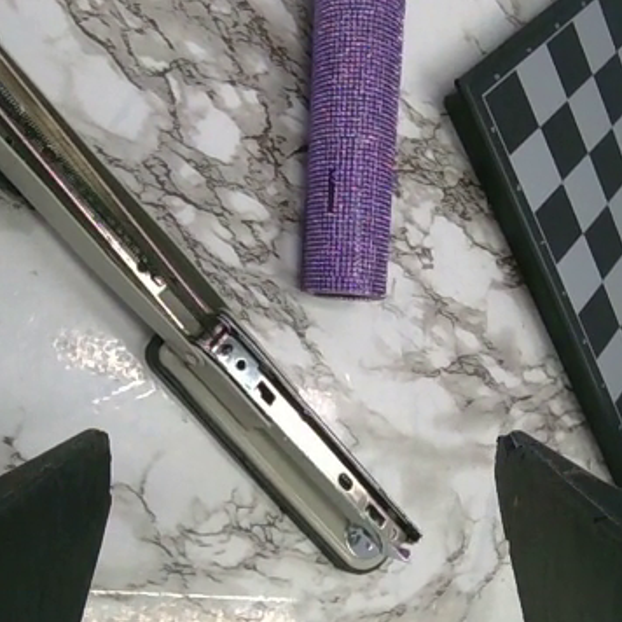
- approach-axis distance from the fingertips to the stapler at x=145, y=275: 9.5 cm
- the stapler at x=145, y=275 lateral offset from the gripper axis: 5.9 cm left
